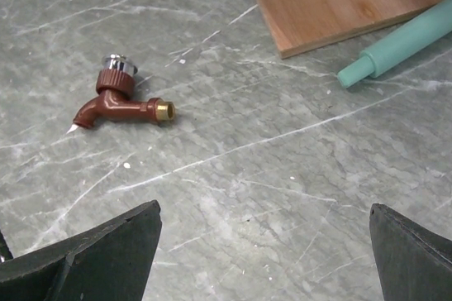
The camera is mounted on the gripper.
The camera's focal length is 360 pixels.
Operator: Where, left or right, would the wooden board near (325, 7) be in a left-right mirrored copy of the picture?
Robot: left
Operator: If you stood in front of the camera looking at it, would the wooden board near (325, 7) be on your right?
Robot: no
